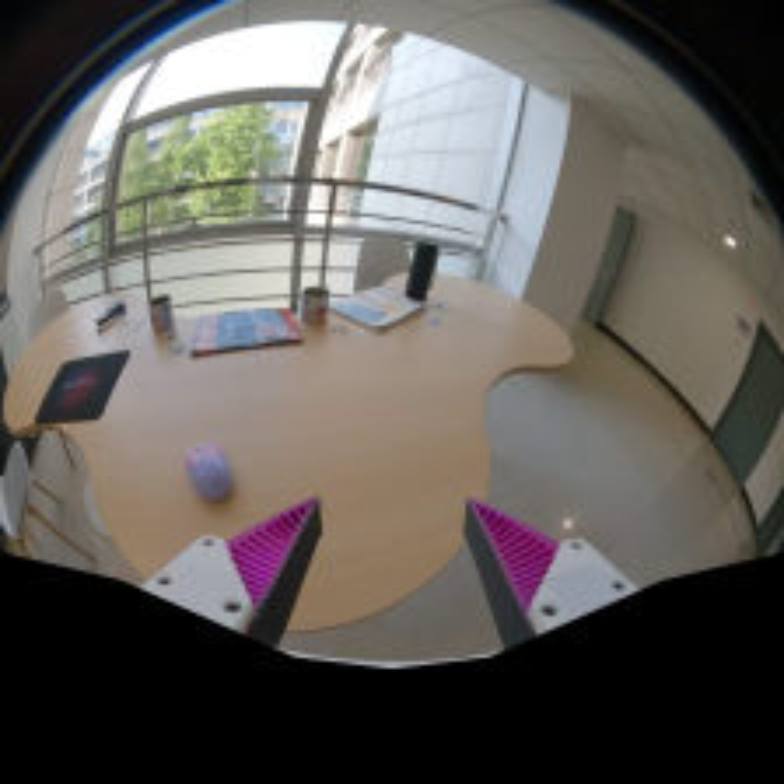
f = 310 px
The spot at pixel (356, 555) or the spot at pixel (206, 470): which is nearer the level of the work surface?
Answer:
the spot at pixel (356, 555)
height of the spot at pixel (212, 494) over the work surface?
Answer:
1.7 cm
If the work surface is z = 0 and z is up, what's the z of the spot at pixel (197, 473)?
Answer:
3.5 cm
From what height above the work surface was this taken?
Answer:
36.9 cm
